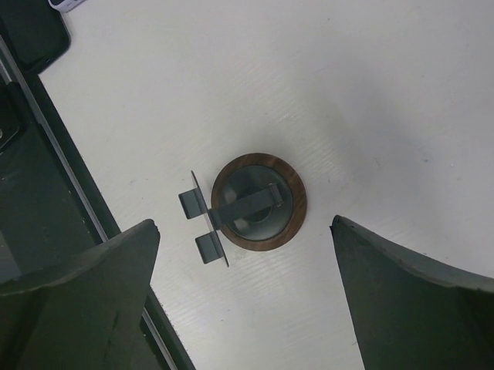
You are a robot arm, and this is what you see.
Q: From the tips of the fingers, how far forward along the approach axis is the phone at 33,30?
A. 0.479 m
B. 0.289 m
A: B.
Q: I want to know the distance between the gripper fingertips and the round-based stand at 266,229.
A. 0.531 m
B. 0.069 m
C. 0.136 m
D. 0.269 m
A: C.
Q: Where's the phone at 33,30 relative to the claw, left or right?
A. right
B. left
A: B.
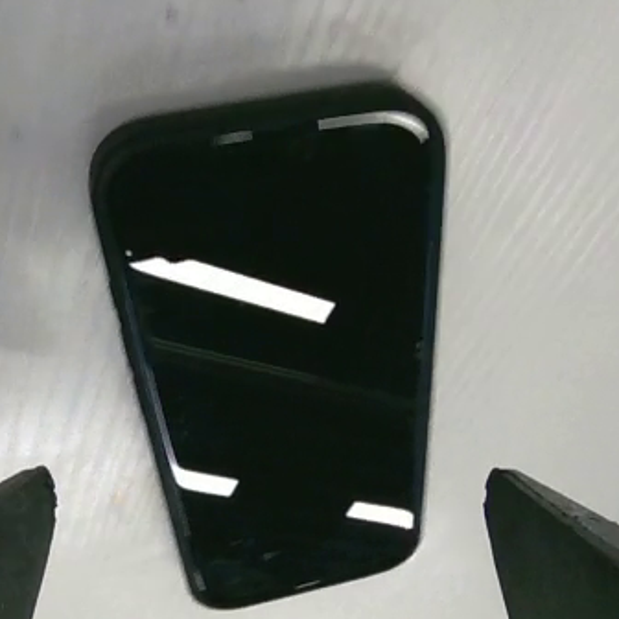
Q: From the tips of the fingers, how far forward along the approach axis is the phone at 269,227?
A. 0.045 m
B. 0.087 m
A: A.
